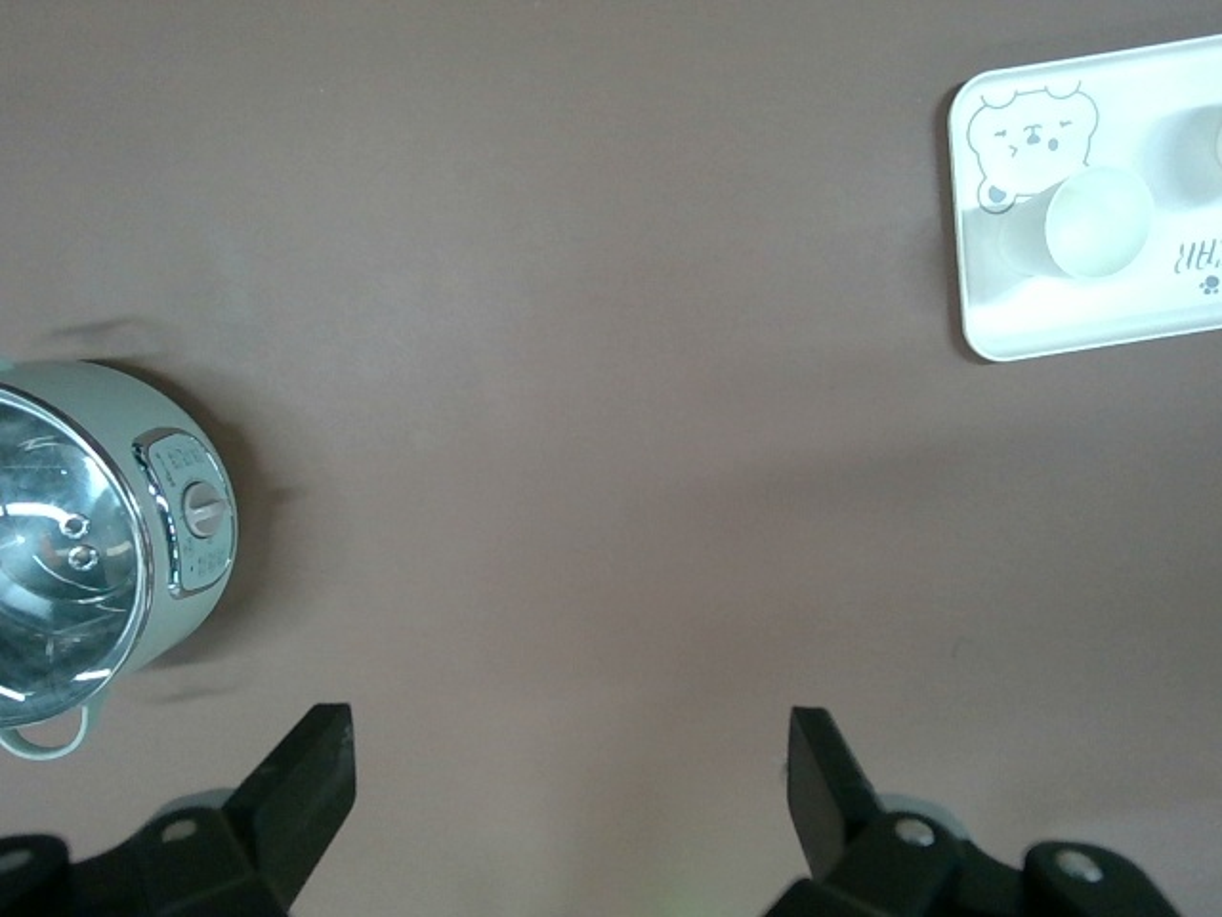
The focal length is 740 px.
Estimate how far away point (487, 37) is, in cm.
55.6
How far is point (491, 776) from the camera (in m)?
0.655
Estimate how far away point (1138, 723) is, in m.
0.659
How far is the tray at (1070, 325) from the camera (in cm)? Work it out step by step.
True size ≈ 22.3 cm
Opposite edges: (1082, 58), (1103, 346)
Apparent size = √((1103 − 1082)² + (346 − 58)²) = 289 px
Distance from the camera = focal length × true size ÷ apparent size = 740 × 22.3 ÷ 289 = 57.1 cm
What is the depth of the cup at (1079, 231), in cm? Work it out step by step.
True size ≈ 7.5 cm
Opposite edges: (1056, 184), (1102, 276)
Apparent size = √((1102 − 1056)² + (276 − 184)²) = 103 px
Distance from the camera = focal length × true size ÷ apparent size = 740 × 7.5 ÷ 103 = 53.9 cm
